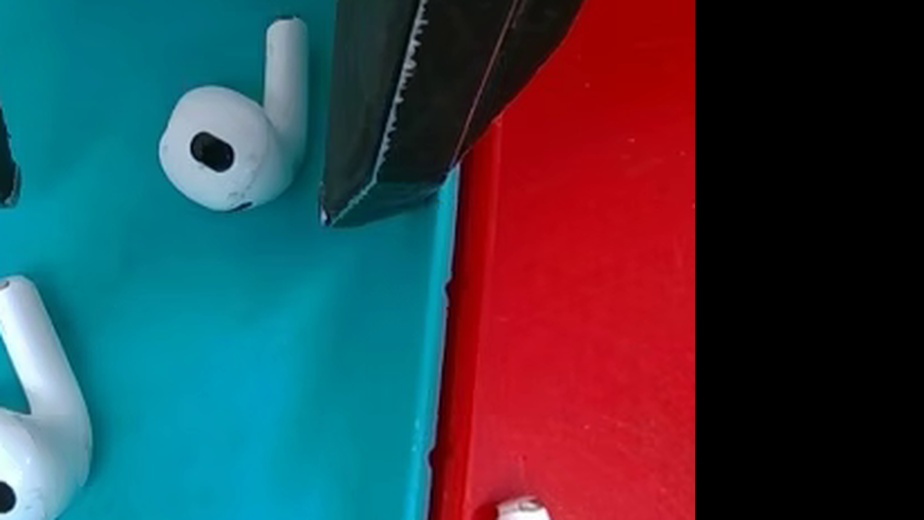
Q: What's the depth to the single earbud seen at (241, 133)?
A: ~0.109 m.
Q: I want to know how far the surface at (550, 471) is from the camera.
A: ~0.110 m.
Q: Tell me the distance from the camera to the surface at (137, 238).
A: ~0.112 m.
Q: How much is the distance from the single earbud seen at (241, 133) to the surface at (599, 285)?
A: ~0.050 m.
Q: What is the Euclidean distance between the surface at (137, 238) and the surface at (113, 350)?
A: ~0.015 m.
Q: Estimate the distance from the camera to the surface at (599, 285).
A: ~0.118 m.
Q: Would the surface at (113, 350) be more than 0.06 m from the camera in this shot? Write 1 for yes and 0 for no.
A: 1
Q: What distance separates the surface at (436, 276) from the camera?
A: ~0.103 m.
